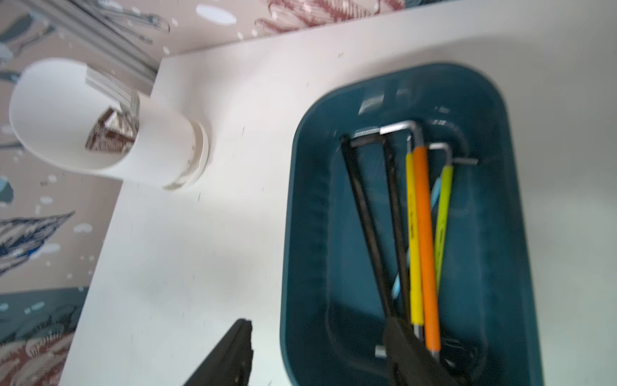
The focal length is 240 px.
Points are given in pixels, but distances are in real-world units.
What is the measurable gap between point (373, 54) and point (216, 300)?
344 millimetres

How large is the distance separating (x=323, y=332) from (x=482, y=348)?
0.133 metres

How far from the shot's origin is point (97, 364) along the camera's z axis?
0.393 metres

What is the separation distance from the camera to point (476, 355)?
0.589 feet

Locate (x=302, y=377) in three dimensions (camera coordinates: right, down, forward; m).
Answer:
(-0.004, 0.135, 0.188)

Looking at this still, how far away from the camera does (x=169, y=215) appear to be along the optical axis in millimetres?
388

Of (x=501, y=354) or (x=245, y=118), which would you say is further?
(x=245, y=118)

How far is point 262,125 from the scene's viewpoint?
33.9cm

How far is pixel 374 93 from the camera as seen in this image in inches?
8.42

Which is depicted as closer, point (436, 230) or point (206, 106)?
point (436, 230)

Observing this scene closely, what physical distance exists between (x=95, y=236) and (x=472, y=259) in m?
0.654

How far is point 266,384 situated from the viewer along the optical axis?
256 millimetres

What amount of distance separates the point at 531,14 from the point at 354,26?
17.7 centimetres

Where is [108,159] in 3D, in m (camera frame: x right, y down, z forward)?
(-0.255, -0.040, 0.312)

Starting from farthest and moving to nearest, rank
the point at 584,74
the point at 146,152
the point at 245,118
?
1. the point at 245,118
2. the point at 146,152
3. the point at 584,74

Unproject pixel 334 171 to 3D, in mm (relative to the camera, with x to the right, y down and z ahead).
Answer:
(30, -23, 270)

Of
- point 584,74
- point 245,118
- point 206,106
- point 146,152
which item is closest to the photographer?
point 584,74

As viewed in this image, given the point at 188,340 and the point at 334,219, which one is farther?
the point at 188,340

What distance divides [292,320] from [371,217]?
0.116 metres

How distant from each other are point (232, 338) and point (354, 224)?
0.603 ft

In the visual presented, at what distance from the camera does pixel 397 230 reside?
22.1cm

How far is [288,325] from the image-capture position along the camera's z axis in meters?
0.200

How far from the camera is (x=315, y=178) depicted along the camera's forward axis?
0.250m
